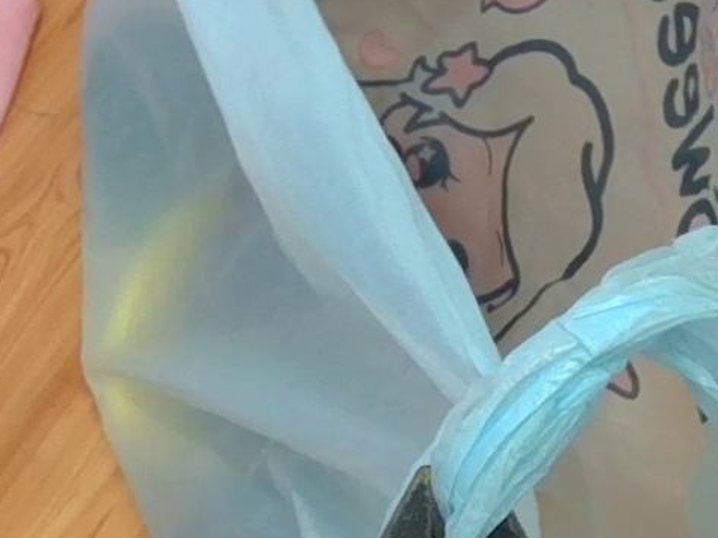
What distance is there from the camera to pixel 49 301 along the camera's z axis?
1.602 ft

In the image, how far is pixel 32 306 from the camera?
490 mm

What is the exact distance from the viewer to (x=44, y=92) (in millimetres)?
536

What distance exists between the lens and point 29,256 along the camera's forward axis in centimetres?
50.1

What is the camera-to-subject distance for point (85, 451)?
453 mm

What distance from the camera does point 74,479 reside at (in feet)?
1.474

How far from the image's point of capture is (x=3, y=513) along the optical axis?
0.452 m

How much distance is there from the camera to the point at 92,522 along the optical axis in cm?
43.9
